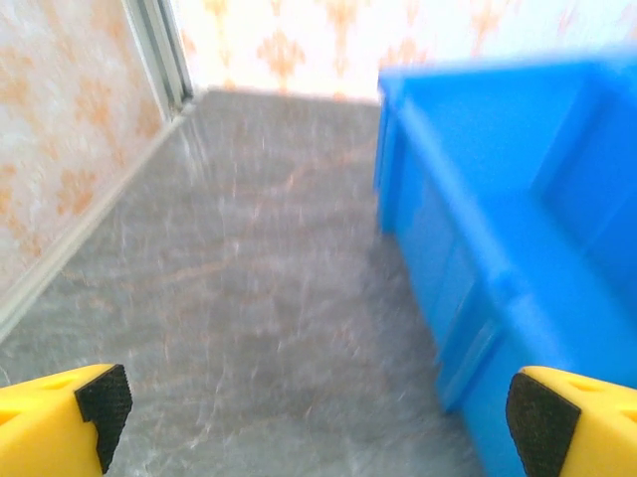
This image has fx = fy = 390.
[request] What's the distance to the spot at pixel (494, 136) from the camera position?
[reply] 28.5 cm
[request] How much distance separates the camera from the spot at pixel (79, 33)?
[reply] 37.1 cm
[request] Give the depth of the spot at pixel (22, 151) relative to the camera.
[reply] 33.4 cm
[request] Which object lies further away from the lens, the spot at pixel (372, 347) or the spot at pixel (71, 243)?
[reply] the spot at pixel (71, 243)
[request] How far away from the viewer does the spot at pixel (52, 108) sit?
[reply] 35.6 cm
[request] Measure how far the spot at pixel (22, 151) and the spot at pixel (372, 347) are from each other.
[reply] 33.4 cm
[request] What's the camera's distance to the spot at pixel (140, 457)?
[reply] 20.7 cm
